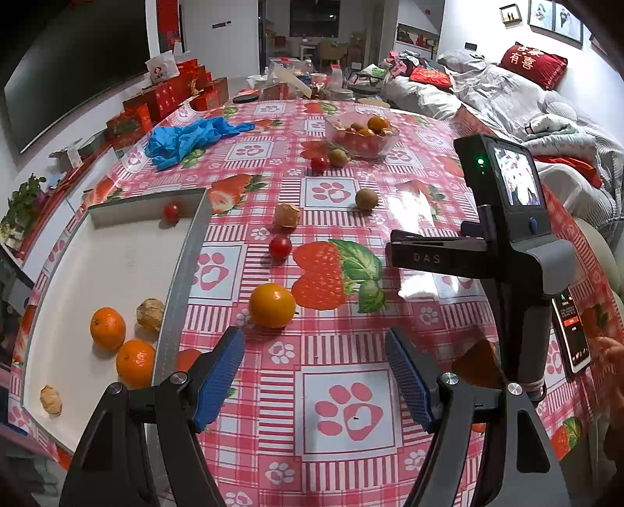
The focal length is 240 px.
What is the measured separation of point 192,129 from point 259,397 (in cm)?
45.8

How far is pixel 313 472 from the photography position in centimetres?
12.0

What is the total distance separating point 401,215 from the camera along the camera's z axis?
272 mm

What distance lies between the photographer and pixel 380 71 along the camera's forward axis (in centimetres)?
165.6

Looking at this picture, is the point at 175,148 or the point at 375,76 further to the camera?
the point at 375,76

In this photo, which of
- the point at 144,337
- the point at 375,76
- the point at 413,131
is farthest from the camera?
the point at 375,76

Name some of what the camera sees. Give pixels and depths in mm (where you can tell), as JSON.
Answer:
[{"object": "husked physalis", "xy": [150, 314], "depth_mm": 157}, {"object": "orange", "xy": [272, 305], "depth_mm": 166}, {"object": "white tray", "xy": [187, 265], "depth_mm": 195}, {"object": "phone", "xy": [571, 332]}, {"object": "kiwi", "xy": [367, 198], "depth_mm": 259}, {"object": "cherry tomato", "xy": [171, 210], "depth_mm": 236}]

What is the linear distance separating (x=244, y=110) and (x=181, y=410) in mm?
639

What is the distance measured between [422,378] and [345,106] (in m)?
0.64

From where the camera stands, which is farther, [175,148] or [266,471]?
[175,148]

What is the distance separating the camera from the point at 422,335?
0.18 metres

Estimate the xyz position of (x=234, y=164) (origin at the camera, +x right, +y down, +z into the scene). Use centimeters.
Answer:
(-12.1, -15.6, 33.0)

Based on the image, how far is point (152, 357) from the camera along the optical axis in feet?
0.45

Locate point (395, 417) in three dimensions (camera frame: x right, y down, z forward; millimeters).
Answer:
(60, 110, 145)

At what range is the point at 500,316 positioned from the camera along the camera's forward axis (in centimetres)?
14.3

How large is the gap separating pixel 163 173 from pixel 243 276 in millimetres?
276

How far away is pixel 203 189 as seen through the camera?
239mm

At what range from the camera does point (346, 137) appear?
0.31 m
